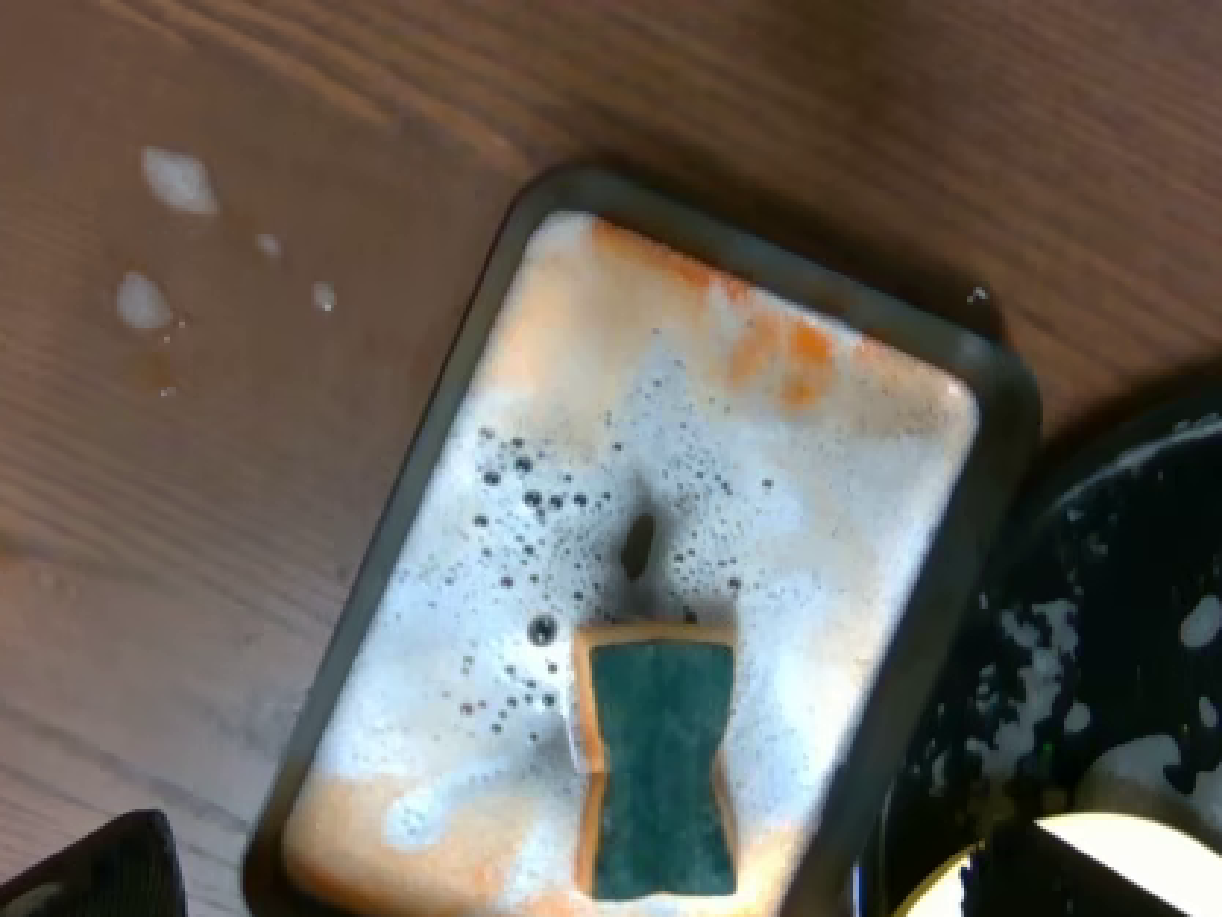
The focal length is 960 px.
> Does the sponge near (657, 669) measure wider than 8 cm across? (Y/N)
N.
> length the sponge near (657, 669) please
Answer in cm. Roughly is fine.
~9 cm.
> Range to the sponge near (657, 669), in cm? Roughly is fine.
~32 cm.
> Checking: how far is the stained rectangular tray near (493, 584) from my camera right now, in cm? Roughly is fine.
~34 cm.
